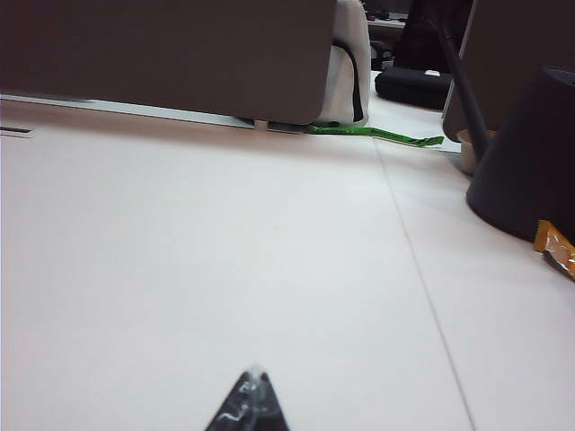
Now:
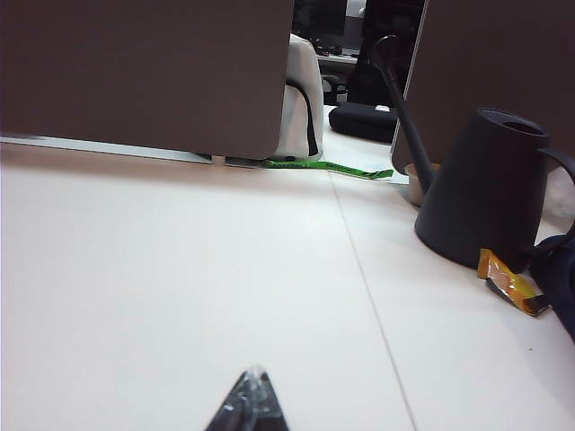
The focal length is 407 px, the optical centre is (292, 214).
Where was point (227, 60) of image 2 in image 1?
[272, 19]
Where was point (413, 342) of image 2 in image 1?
[463, 314]
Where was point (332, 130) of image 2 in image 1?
[378, 96]
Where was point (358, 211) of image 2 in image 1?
[405, 179]
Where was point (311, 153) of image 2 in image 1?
[356, 119]
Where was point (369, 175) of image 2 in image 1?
[417, 142]
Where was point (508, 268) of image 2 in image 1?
[568, 240]
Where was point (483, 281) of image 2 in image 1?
[540, 254]
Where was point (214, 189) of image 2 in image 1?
[257, 154]
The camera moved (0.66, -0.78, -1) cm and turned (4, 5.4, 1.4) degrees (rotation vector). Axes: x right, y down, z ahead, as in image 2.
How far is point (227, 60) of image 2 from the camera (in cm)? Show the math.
In image 1: (272, 19)
Lens distortion: small
Corrected for the turn = (272, 19) rotated by (-4, -5.4, -1.4) degrees = (230, 52)
Disparity in y = 52 - 60 = -8 px, too small to triangulate
Depth by eye ≈ 62.5 cm
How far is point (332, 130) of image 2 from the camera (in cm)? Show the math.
In image 1: (378, 96)
Lens distortion: small
Corrected for the turn = (378, 96) rotated by (-4, -5.4, -1.4) degrees = (335, 126)
Disparity in y = 126 - 130 = -4 px, too small to triangulate
Depth by eye ≈ 106.2 cm
